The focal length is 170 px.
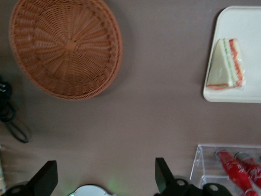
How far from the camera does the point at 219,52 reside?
469 mm

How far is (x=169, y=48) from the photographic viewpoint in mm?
485

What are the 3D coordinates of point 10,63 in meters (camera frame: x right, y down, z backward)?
(-0.364, -0.106, -0.512)

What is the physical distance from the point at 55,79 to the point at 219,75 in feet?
1.55

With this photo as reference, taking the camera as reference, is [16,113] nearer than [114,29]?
No

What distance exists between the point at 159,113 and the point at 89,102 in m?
0.23

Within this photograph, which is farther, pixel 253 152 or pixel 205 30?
pixel 253 152

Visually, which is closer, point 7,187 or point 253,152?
point 253,152

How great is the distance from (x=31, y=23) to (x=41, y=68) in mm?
121

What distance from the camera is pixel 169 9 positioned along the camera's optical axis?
0.45 m

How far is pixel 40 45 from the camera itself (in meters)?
0.48

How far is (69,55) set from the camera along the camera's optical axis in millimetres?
492

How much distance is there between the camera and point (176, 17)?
17.98 inches

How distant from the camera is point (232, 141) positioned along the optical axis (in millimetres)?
585

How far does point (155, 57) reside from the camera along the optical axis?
1.624 feet

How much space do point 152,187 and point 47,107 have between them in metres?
0.51

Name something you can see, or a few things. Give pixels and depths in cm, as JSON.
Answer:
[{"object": "sandwich", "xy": [226, 64], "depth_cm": 44.4}]

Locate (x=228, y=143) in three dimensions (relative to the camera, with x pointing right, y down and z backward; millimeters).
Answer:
(349, 162, -588)
